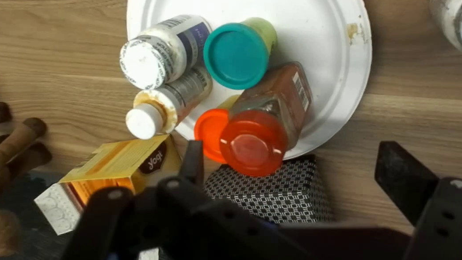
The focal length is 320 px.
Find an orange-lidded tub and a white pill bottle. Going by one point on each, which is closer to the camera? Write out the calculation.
Orange-lidded tub: pixel (209, 129), depth ≈ 28.2 cm
White pill bottle: pixel (166, 45), depth ≈ 23.9 cm
Comparison: 23.9 < 28.2
Answer: white pill bottle
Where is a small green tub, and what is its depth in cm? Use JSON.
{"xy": [235, 54], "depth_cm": 24.4}
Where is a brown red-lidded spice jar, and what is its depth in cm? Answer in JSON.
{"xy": [286, 97], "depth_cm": 23.0}
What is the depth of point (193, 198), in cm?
10.6
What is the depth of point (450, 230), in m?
0.086
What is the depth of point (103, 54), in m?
0.360
